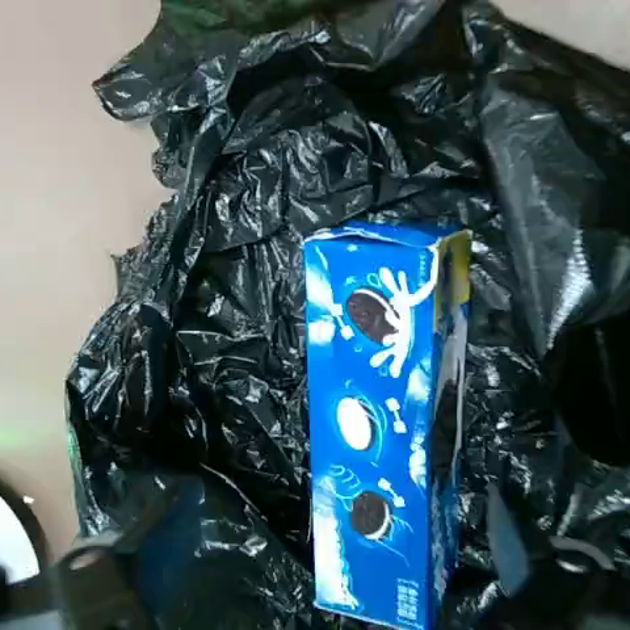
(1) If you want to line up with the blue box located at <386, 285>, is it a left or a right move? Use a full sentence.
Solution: To reach the blue box located at <386, 285>, the hand has to go right.
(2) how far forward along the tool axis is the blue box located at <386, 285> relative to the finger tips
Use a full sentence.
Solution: In the gripper's forward direction, the gap from the tips to the blue box located at <386, 285> measures 3.9 cm.
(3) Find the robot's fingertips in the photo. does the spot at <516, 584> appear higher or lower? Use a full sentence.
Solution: In the photo, the spot at <516, 584> appears lower than the robot's fingertips.
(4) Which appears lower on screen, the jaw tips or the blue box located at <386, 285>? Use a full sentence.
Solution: The jaw tips are lower in the camera image.
